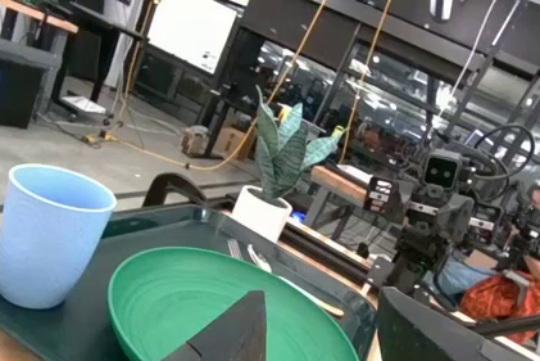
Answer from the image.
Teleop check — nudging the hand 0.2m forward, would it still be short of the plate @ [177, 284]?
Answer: yes
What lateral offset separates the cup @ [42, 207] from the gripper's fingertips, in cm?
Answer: left: 18.2cm
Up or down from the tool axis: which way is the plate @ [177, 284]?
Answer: down
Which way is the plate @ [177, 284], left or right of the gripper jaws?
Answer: left
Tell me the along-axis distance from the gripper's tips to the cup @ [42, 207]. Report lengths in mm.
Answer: 188mm
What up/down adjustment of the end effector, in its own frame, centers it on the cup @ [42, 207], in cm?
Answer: down: 2.7cm
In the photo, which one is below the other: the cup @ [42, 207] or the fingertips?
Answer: the fingertips
